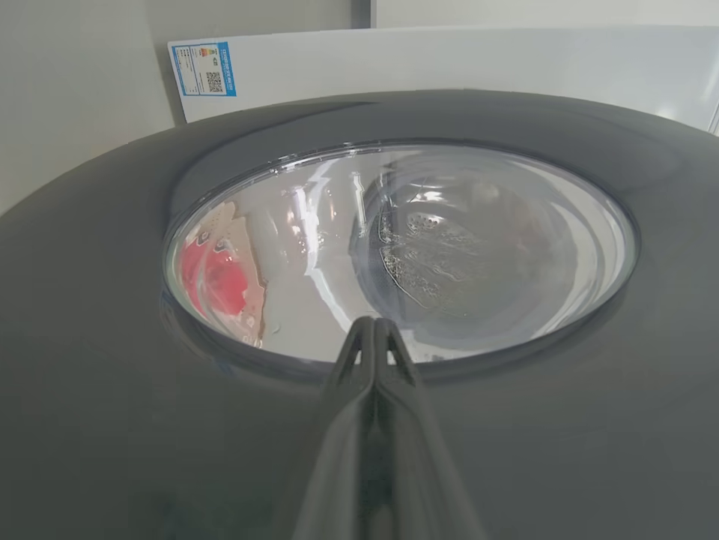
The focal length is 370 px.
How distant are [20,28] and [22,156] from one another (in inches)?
5.58

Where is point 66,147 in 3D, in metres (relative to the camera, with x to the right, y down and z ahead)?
(-0.364, -0.152, 0.448)

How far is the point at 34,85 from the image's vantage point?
1.336ft

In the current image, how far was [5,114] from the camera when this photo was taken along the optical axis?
1.271 feet

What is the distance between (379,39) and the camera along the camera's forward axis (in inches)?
15.02

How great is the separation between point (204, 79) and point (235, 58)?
0.212ft

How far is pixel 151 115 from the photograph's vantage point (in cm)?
54.0

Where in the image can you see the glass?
[413, 247]

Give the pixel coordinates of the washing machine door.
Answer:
(38, 389)

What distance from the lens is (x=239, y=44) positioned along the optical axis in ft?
1.411

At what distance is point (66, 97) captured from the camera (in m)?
0.439

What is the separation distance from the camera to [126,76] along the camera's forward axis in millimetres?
502

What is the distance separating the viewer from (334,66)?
402 mm

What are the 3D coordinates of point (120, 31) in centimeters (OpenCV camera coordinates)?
(-32.7, -32.7, 48.7)

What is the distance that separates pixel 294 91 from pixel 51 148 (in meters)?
0.301
